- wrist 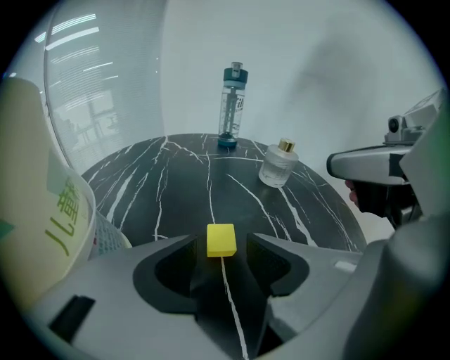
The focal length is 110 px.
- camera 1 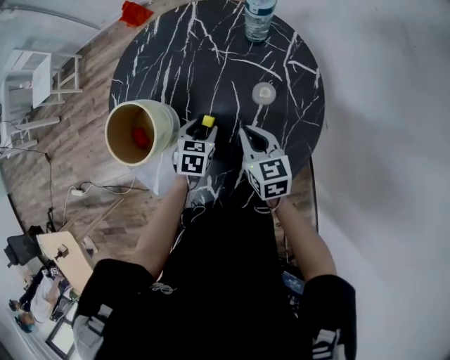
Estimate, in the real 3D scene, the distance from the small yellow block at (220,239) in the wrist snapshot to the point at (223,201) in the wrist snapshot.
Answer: About 9cm, straight-line.
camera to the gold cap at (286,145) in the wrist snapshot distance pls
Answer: It's about 18cm away.
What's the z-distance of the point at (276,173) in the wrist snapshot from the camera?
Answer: It's about 20cm away.
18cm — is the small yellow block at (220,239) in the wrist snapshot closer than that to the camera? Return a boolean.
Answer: True
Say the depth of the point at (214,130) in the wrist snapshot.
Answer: The point at (214,130) in the wrist snapshot sits about 70cm away.
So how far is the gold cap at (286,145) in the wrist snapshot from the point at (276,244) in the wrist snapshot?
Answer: About 18cm, straight-line.
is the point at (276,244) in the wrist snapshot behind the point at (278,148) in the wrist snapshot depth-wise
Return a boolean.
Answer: False
